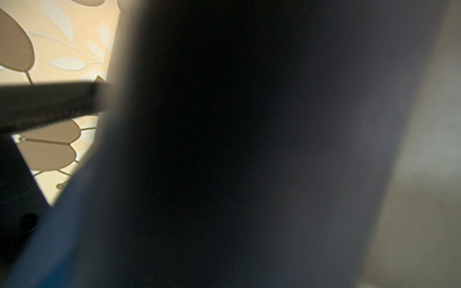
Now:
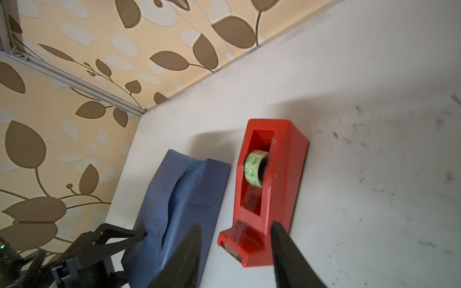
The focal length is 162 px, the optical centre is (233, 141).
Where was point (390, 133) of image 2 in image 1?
out of view
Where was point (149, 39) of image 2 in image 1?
out of view
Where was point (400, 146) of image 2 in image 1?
out of view
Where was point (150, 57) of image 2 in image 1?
out of view
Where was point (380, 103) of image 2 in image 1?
out of view
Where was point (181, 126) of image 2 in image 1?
out of view
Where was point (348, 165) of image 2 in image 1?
out of view
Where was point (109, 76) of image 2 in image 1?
out of view
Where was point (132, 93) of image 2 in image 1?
out of view
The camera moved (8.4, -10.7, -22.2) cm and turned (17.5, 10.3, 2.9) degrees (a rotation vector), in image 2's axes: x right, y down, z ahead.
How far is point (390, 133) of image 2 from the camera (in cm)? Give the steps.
Same point in image 1: out of view, so can't triangulate
Estimated depth ≈ 16.9 cm
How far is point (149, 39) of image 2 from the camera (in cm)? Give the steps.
Same point in image 1: out of view, so can't triangulate
Estimated depth ≈ 41.2 cm
